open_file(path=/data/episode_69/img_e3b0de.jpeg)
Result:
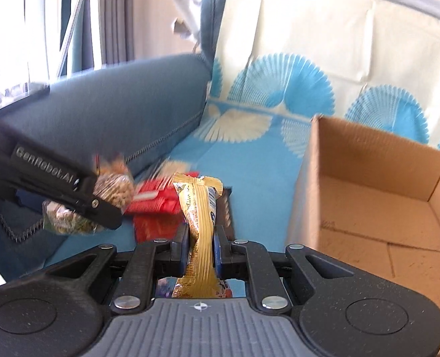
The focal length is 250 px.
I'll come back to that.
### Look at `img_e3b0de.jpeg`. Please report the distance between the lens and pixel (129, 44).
89.7cm

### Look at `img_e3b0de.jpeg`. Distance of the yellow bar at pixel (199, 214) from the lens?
13.6cm

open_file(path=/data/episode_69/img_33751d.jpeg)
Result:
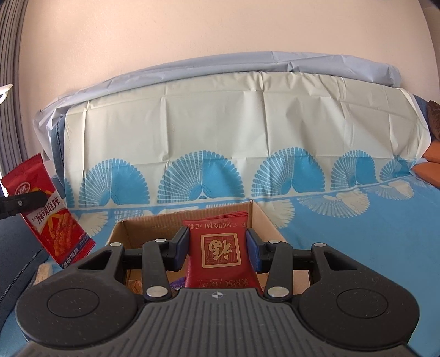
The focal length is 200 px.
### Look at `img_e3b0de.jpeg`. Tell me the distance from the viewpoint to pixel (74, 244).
27.4cm

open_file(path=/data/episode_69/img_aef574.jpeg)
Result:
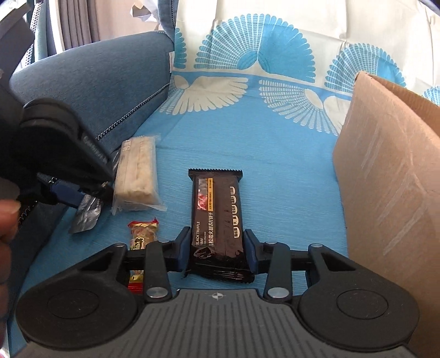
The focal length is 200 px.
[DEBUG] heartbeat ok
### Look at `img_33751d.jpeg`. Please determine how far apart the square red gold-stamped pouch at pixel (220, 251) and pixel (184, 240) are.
2.3cm

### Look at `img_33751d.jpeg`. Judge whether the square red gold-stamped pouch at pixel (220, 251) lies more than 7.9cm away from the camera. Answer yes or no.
yes

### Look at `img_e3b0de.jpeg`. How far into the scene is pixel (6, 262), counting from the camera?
19.3cm

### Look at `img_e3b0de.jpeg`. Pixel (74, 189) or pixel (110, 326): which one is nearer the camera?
pixel (110, 326)

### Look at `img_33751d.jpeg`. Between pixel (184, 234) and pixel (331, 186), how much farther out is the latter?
53.8cm

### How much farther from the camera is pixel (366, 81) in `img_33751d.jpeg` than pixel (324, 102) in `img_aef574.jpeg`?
26.6cm

